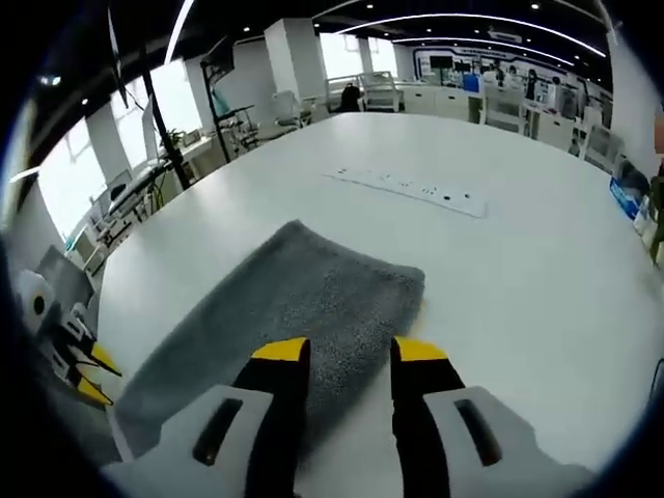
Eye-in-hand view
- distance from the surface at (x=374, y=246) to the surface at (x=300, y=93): 4392 millimetres.
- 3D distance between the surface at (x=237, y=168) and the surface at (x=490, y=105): 2424 millimetres.
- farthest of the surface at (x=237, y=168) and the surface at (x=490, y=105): The surface at (x=490, y=105).
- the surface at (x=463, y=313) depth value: 163 millimetres.
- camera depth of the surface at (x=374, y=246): 243 millimetres.
